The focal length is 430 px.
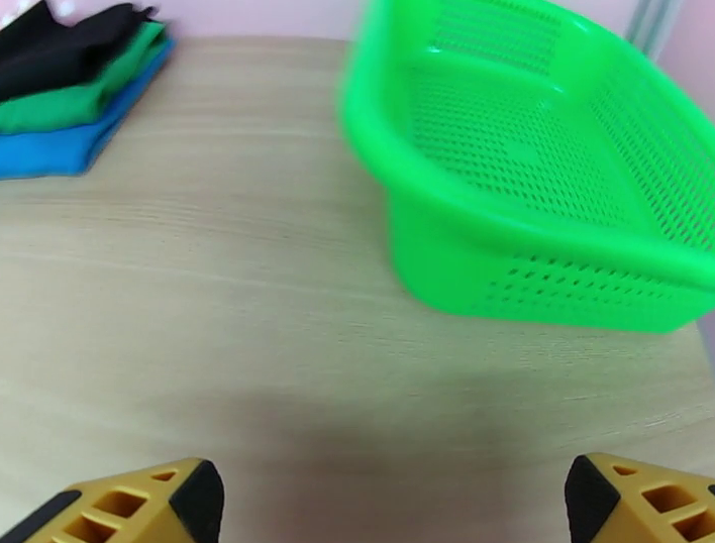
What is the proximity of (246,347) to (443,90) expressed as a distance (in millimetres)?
285

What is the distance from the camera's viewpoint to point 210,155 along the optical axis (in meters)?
0.26

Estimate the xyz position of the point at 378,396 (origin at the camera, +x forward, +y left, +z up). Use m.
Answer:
(0.172, -0.008, -0.052)

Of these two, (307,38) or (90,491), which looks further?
(307,38)

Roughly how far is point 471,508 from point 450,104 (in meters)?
0.30

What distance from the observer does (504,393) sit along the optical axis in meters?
0.18

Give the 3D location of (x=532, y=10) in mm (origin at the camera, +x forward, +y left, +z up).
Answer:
(345, -175, 271)

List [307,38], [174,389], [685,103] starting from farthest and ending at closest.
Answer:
1. [307,38]
2. [685,103]
3. [174,389]

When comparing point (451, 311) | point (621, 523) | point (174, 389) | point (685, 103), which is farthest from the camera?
point (685, 103)

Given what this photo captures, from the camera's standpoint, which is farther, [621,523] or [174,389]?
[174,389]

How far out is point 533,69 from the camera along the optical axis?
38.6 cm

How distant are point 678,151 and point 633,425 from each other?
211 millimetres

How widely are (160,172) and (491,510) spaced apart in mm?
260

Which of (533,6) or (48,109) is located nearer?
(48,109)

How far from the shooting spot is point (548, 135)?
1.070 ft

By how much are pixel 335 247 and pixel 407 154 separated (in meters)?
0.10

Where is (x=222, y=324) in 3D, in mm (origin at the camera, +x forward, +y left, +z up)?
(185, 61, -24)

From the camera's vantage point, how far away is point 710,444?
161 millimetres

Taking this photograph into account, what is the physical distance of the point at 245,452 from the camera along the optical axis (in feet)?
0.49

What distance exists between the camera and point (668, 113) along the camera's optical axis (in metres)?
0.25

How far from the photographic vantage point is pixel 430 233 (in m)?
0.15

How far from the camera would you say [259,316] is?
0.624 feet

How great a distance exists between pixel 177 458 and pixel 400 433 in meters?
0.09
